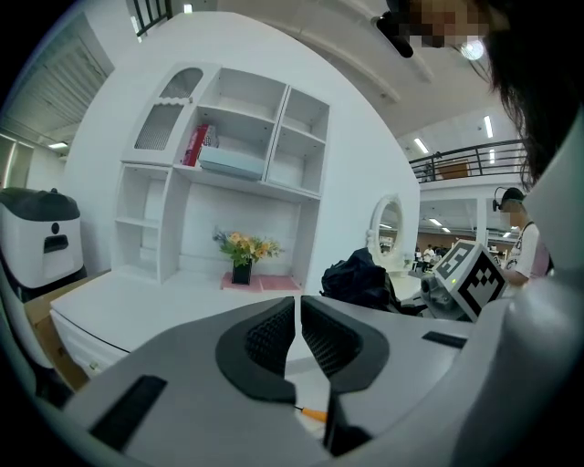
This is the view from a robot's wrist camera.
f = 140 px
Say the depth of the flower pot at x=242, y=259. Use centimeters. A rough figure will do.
Around 56 cm.
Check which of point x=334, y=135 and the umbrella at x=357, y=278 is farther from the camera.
Looks like point x=334, y=135.
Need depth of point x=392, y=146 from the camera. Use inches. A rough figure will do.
I'd estimate 51 in.
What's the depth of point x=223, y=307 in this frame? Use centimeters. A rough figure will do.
Point x=223, y=307 sits about 44 cm away.
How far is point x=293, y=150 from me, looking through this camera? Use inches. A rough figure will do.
Depth: 31 in.
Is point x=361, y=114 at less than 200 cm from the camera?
yes
